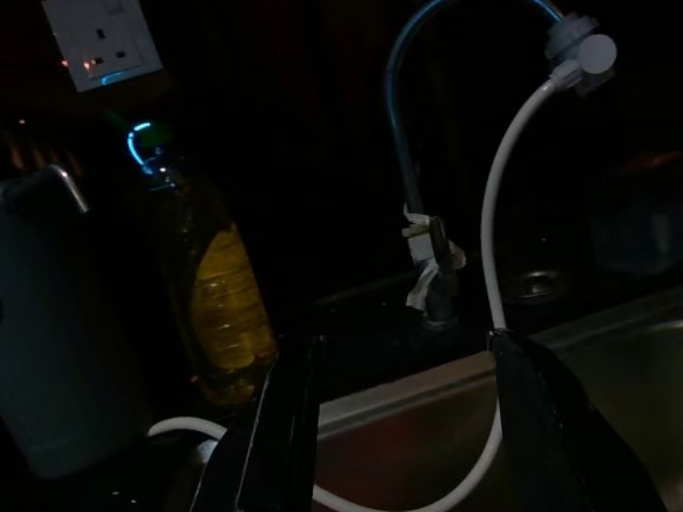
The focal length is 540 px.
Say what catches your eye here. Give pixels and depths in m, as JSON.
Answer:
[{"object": "tap", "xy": [425, 257], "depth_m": 0.516}]

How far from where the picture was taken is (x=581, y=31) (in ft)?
1.36

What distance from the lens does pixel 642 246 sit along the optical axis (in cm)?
53.6

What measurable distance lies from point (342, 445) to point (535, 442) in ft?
1.38

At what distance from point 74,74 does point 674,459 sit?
68.1 cm

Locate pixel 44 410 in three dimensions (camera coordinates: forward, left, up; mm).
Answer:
(445, 245, -128)

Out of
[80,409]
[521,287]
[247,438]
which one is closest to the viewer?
[247,438]

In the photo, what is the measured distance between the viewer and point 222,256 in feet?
1.65

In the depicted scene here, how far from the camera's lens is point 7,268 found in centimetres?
42.1

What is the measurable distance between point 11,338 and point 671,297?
59.1 cm

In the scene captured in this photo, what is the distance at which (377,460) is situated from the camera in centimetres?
47.9

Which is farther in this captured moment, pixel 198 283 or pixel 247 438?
pixel 198 283

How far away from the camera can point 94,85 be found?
51.7 cm

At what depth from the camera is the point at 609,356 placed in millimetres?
488

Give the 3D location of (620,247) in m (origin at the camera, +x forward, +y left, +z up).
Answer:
(0.550, -0.294, 0.009)

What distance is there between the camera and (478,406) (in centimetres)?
48.4

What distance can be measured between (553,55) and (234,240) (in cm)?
31.9

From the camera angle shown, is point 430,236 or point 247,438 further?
point 430,236
